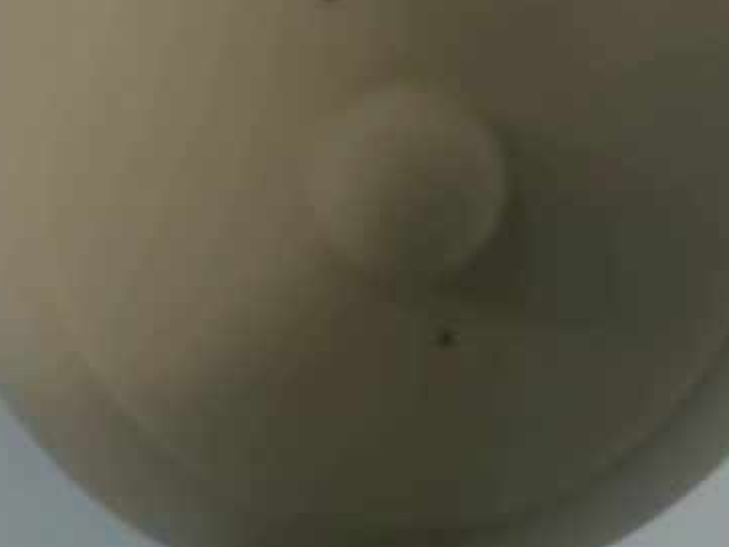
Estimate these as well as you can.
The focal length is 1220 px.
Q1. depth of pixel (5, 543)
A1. About 0.326m

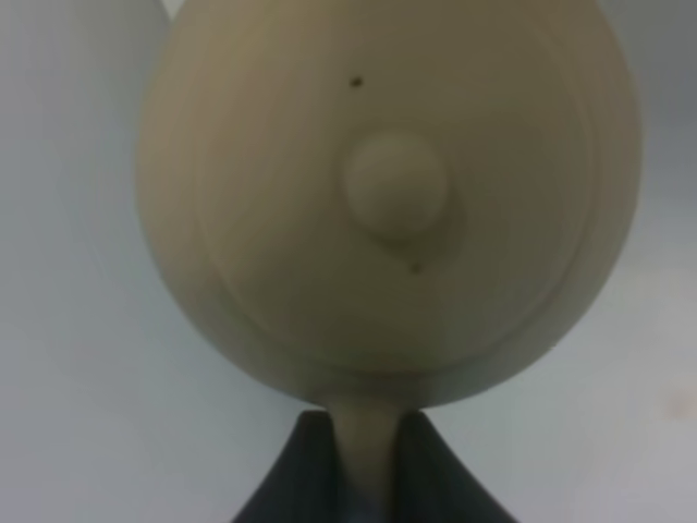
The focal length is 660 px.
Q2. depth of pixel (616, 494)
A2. About 0.256m

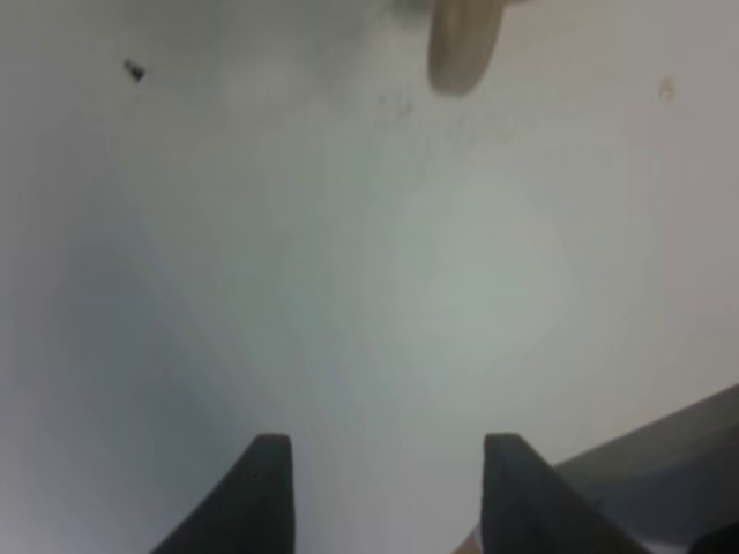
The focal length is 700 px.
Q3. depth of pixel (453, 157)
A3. About 0.247m

